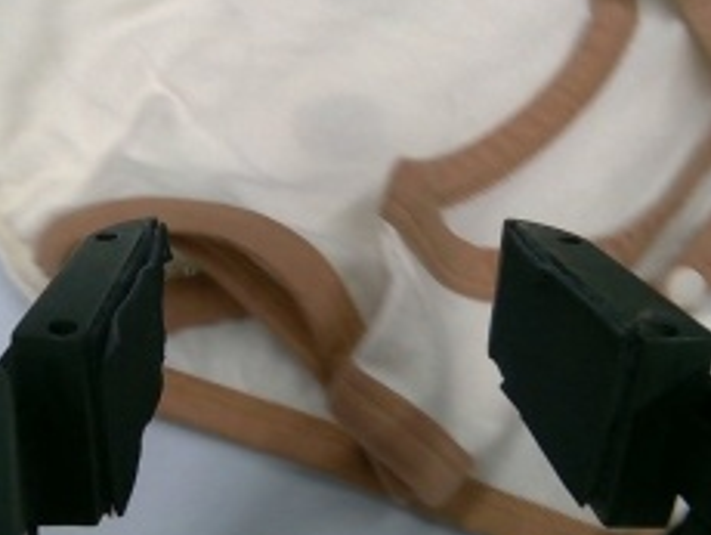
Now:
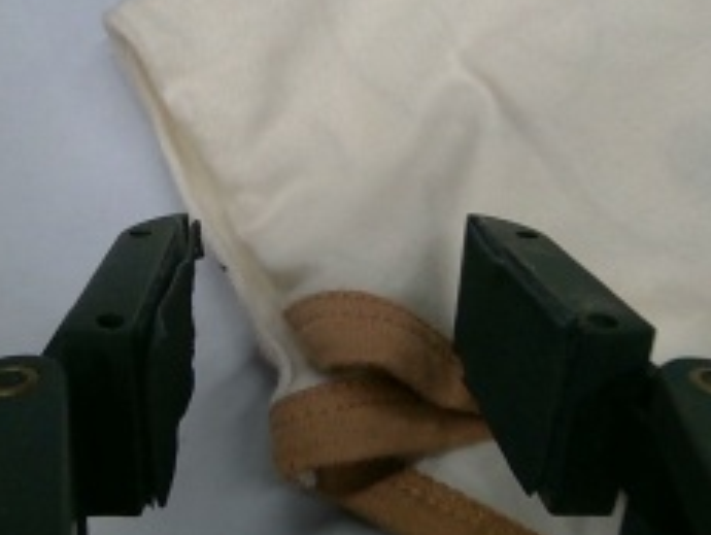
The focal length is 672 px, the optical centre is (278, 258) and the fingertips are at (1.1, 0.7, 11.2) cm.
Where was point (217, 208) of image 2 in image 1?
out of view
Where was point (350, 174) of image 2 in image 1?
[82, 165]
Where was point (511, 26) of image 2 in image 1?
[191, 51]
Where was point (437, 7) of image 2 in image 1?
[138, 42]
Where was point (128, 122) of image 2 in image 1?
out of view
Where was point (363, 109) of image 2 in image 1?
[87, 118]
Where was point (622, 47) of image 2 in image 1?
[264, 60]
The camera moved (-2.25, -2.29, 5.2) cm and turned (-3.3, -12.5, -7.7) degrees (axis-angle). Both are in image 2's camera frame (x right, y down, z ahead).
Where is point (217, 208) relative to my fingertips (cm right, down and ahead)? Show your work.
In image 1: out of view, so can't triangulate
Depth ≈ 12.4 cm
Right of the camera = (x - centre x) × depth / focal length = (217 - 278) × 12.4 / 672 = -1.1 cm
Down from the camera = (y - centre y) × depth / focal length = (208 - 258) × 12.4 / 672 = -0.9 cm
Offset = (right, down, depth) - fingertips = (-1.1, -0.9, 12.4) - (1.1, 0.7, 11.2) = (-2.2, -1.6, 1.2) cm
Would the fingertips close on that exact spot? no
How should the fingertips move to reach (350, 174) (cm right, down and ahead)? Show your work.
In image 1: (82, 165)
Lens distortion: small
Corrected for the turn = (82, 165) rotated by (3.3, 12.5, 7.7) degrees = (248, 114)
Disparity in x = 248 - 350 = -102 px
Pixels from centre = 248 - 278 = -30 px
Depth = (focal length × move right - pixels from centre × move ahead) / disparity = (672 × (-2.25) - (-30) × 5.2) / (-102) = (-1512 - (-156)) / (-102) = -1356 / (-102) = 13.3 cm
Right of the camera = (x - centre x) × depth / focal length = (350 - 278) × 13.3 / 672 = 1.4 cm
Down from the camera = (y - centre y) × depth / focal length = (174 - 258) × 13.3 / 672 = -1.7 cm
Offset = (right, down, depth) - fingertips = (1.4, -1.7, 13.3) - (1.1, 0.7, 11.2) = (0.3, -2.4, 2.1) cm
Would the fingertips close on that exact spot? no
